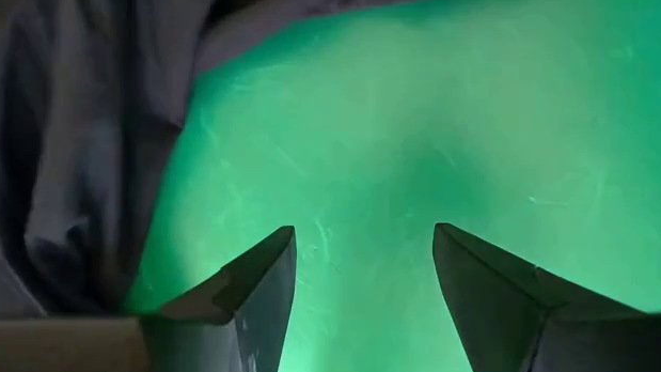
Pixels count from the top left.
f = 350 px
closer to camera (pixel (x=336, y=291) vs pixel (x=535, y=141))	Pixel (x=535, y=141)
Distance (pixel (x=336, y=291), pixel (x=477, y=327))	93 millimetres
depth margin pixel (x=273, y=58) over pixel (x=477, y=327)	87 millimetres
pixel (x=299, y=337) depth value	172 millimetres
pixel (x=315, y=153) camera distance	165 millimetres
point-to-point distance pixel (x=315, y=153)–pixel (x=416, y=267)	71 millimetres
